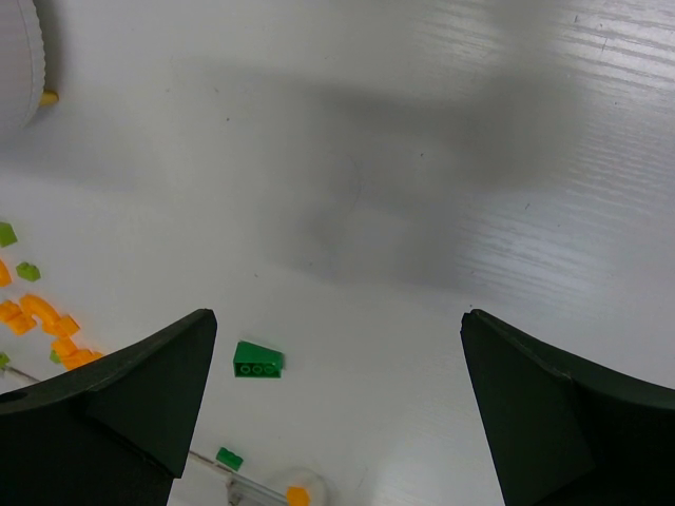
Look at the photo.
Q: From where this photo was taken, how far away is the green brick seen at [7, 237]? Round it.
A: ~13 inches
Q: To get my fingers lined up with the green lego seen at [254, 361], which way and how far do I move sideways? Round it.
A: left: 2 inches
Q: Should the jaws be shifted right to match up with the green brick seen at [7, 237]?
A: no
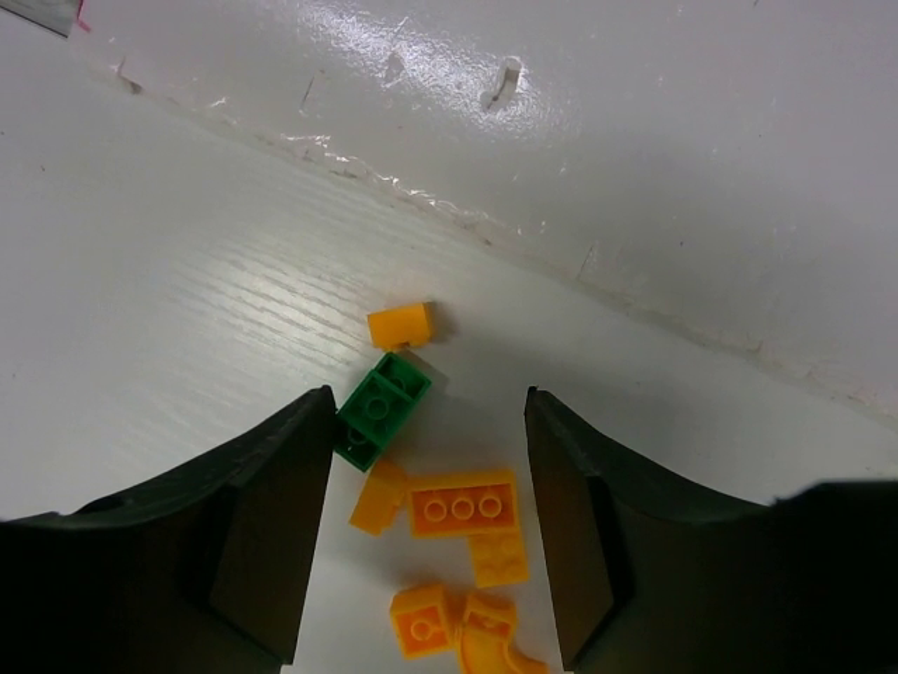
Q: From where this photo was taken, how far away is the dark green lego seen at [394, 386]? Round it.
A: ~6 inches
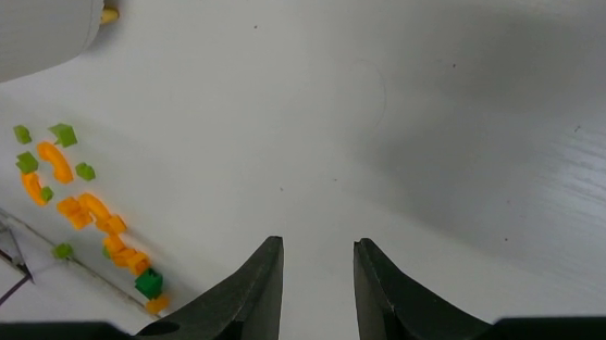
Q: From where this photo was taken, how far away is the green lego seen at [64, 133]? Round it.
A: ~14 inches
